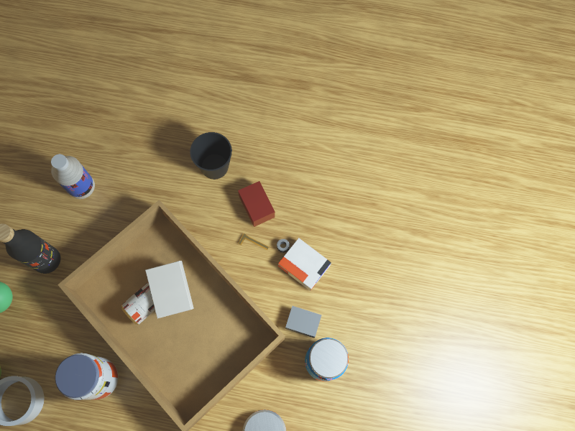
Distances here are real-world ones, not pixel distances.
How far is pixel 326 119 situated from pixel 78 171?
0.55m

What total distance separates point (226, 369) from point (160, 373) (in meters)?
0.13

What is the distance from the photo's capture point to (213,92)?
1449 millimetres

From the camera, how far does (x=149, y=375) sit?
1266 millimetres

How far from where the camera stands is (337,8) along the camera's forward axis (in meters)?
1.52

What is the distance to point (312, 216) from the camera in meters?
1.37

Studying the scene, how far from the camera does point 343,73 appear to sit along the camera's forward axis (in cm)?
147.2

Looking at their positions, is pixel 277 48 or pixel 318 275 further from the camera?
pixel 277 48

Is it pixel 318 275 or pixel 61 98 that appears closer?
pixel 318 275

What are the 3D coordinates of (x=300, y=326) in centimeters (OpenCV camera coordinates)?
(2.7, 22.6, 127.5)

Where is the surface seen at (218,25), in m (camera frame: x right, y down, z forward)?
(-0.164, -0.454, 1.499)

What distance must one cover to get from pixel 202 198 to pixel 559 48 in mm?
924

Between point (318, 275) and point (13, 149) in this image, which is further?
point (13, 149)

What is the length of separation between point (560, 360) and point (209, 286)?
744 mm

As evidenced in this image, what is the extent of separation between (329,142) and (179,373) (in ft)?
1.96

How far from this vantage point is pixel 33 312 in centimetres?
129.8

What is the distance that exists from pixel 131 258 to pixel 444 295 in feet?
2.20

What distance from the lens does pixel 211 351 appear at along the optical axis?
1.28m

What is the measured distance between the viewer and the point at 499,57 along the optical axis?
58.87 inches

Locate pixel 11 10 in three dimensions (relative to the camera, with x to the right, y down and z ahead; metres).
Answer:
(-0.657, -0.489, 1.496)

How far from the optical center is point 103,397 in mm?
1235
